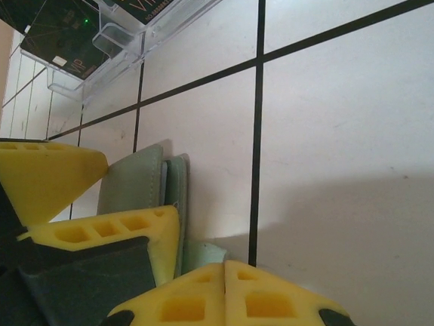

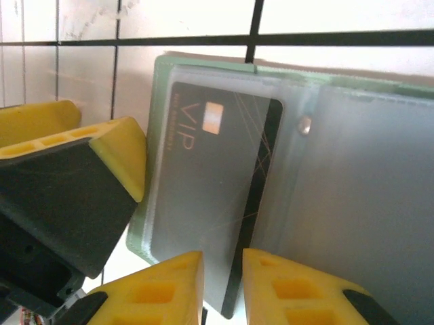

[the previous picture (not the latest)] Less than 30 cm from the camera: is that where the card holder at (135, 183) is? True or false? true
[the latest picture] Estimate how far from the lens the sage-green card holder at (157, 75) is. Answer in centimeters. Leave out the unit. 13.1
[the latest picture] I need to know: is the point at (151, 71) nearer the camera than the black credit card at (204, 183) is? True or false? false
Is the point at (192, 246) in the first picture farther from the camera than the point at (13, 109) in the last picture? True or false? false
